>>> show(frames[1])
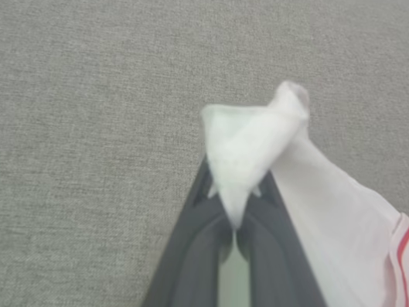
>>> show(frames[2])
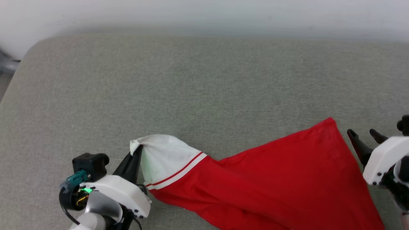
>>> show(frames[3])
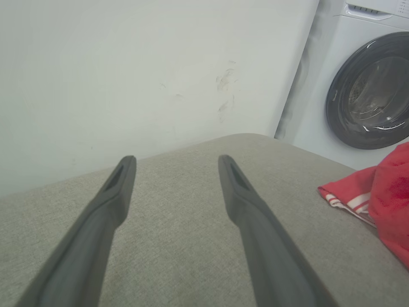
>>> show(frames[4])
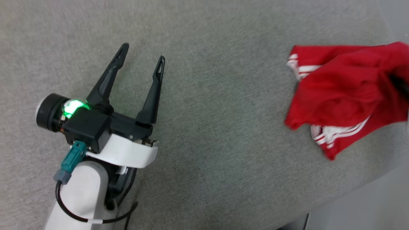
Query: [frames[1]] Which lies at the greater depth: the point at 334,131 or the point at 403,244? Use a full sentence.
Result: Of the point at 334,131 and the point at 403,244, the more remote from the camera is the point at 334,131.
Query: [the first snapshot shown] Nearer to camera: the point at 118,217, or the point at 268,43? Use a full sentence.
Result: Of the point at 118,217 and the point at 268,43, the shallower in depth is the point at 118,217.
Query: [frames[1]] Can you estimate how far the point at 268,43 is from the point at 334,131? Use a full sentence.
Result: The point at 268,43 lies at a distance from the point at 334,131 of about 8.8 cm.
